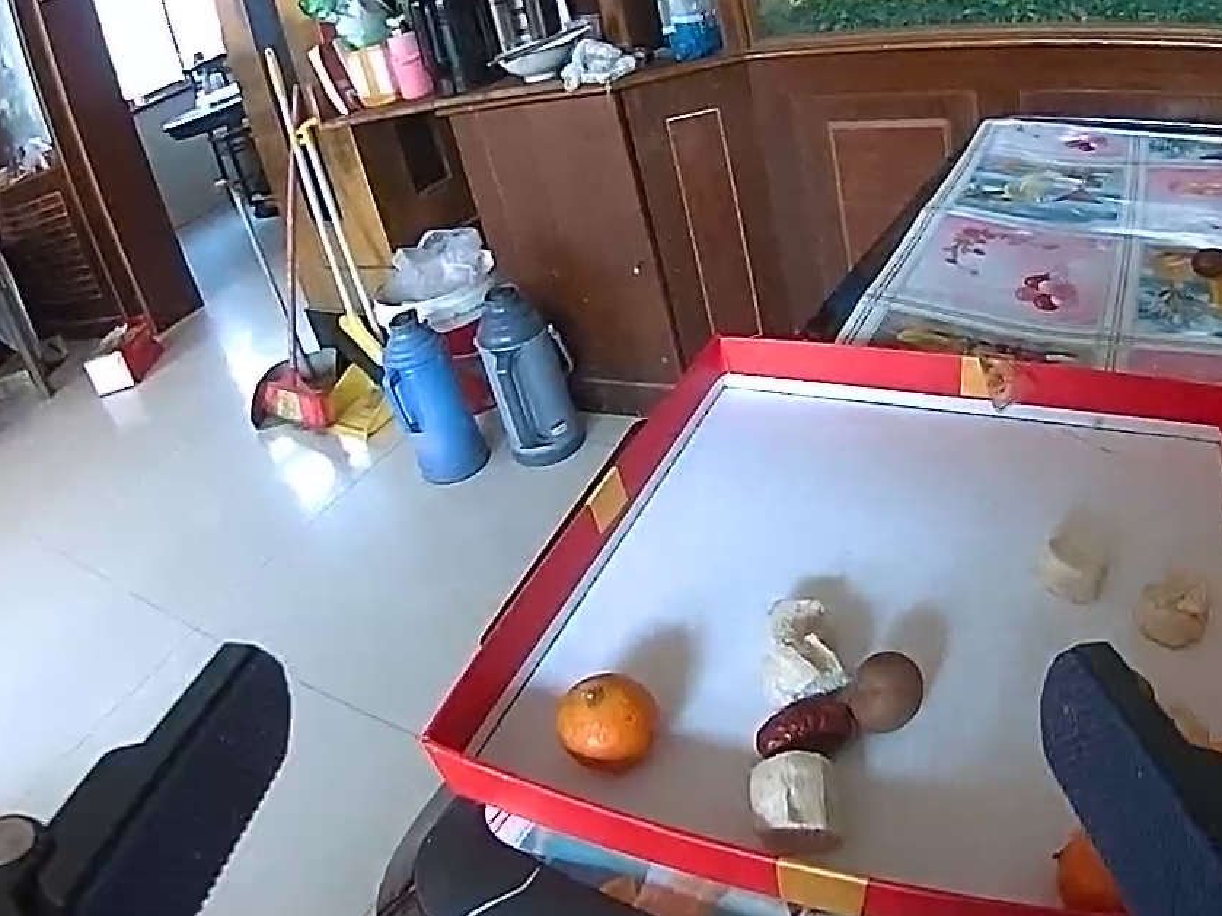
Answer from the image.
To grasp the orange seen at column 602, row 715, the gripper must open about 31 mm.
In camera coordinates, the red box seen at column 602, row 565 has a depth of 357 mm.
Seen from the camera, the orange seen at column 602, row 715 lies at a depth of 264 mm.
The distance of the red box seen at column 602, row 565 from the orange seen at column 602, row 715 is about 98 mm.
